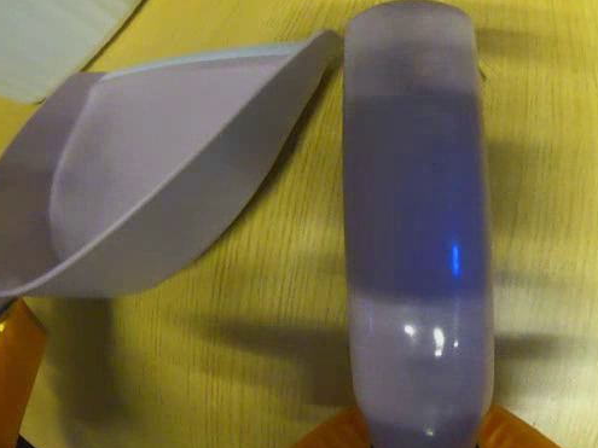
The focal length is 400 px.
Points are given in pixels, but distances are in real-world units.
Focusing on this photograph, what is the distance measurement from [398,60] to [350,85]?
0.016 meters

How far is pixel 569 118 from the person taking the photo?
114 mm

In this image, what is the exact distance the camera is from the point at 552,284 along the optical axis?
0.354 feet

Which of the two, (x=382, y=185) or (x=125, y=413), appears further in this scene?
(x=125, y=413)

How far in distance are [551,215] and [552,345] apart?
0.053 metres

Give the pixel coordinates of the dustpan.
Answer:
(147, 169)

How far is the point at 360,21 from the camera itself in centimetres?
10.7

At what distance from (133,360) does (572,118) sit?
235mm

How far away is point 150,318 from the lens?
175 mm

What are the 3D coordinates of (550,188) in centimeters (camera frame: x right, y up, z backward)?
(8.6, 1.6, -11.3)

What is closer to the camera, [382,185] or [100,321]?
[382,185]

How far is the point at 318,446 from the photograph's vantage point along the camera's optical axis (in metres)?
0.099

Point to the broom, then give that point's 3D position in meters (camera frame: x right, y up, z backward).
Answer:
[413, 215], at (0.028, 0.002, -0.091)

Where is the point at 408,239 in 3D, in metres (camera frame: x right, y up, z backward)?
(0.027, -0.004, -0.091)

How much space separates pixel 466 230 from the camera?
0.294 feet

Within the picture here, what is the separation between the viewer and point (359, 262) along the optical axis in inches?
3.90

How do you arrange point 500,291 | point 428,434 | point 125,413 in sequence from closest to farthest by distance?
point 428,434 < point 500,291 < point 125,413

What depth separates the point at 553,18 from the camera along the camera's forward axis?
124 mm

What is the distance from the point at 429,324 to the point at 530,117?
9.8cm
